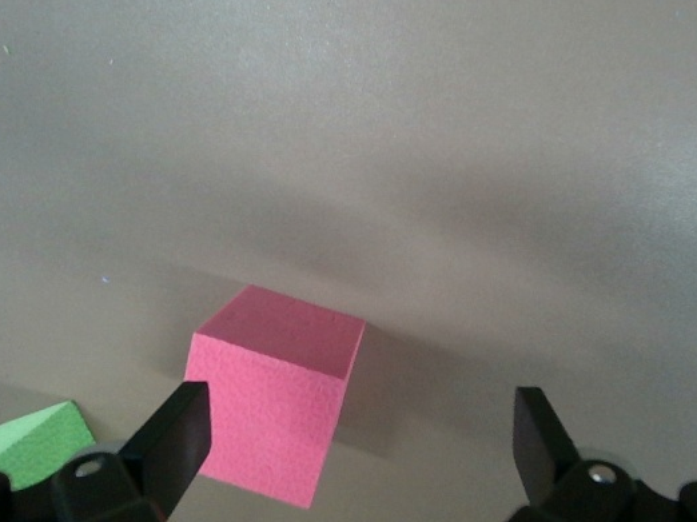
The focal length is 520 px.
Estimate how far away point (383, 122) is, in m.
0.23
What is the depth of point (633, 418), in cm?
24.7
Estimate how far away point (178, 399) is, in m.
0.14
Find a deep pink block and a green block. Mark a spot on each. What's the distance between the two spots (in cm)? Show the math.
Deep pink block: at (274, 406), depth: about 19.7 cm
Green block: at (23, 447), depth: about 24.0 cm
Difference across the image: about 13.3 cm
Depth difference = 24.0 - 19.7 = 4.3 cm
Straight-line distance = sqrt(difference across the image^2 + depth difference^2) = sqrt(13.3^2 + 4.3^2) = 14.0 cm
